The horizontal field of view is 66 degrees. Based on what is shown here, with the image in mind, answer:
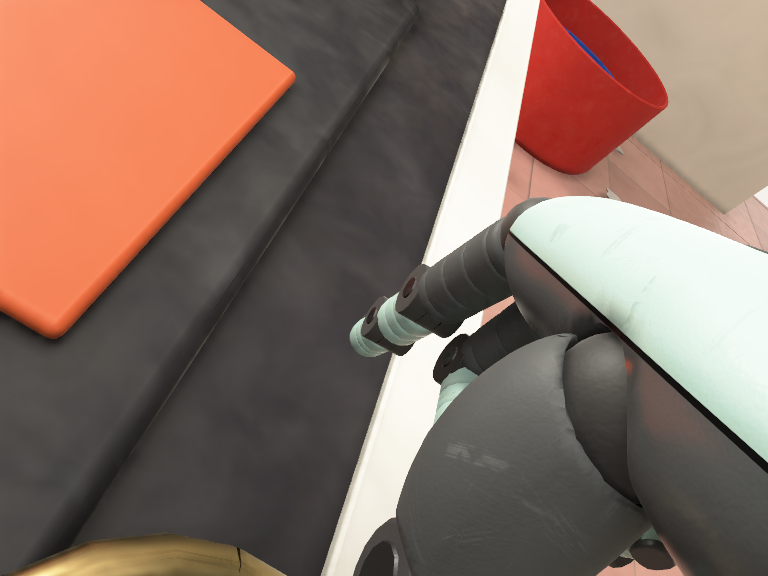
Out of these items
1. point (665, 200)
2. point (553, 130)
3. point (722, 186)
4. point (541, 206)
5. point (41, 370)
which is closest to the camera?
point (541, 206)

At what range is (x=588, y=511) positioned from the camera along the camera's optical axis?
7.2 cm

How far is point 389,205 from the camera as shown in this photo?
31.8cm

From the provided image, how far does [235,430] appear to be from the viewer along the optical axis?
19.9 centimetres

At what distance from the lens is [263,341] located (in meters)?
0.225

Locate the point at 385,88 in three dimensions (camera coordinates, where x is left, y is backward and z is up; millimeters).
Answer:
(-1, -387, 129)

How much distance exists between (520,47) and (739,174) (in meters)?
3.440

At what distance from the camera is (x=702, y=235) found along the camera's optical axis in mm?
83

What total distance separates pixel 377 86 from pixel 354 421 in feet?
0.778

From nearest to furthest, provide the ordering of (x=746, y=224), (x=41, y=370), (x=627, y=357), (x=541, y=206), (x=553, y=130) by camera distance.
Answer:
1. (x=627, y=357)
2. (x=541, y=206)
3. (x=41, y=370)
4. (x=553, y=130)
5. (x=746, y=224)

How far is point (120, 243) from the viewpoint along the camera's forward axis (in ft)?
0.602

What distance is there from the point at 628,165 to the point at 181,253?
3234 mm

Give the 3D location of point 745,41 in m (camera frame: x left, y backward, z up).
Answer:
(-1.805, -2.977, 1.230)

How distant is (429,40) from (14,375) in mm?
407

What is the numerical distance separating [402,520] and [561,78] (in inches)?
93.31

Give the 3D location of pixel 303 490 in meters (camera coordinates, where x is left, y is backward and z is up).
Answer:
(0.027, -0.201, -0.068)

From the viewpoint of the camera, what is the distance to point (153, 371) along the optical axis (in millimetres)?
174

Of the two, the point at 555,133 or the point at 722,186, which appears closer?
the point at 555,133

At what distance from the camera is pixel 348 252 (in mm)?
279

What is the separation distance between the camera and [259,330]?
8.91 inches

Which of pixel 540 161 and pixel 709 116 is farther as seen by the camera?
pixel 709 116

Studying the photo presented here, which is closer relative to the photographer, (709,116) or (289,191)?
(289,191)

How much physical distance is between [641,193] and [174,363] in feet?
10.255
